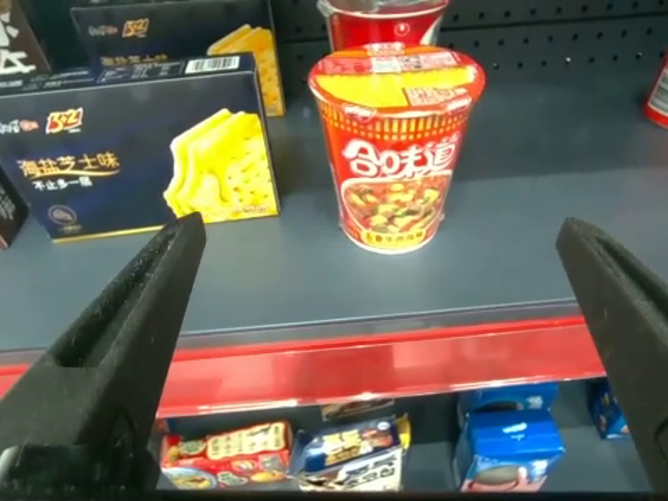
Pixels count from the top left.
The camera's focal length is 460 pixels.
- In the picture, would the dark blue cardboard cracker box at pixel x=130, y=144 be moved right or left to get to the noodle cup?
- right
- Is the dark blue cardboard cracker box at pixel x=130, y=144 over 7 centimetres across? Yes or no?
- yes
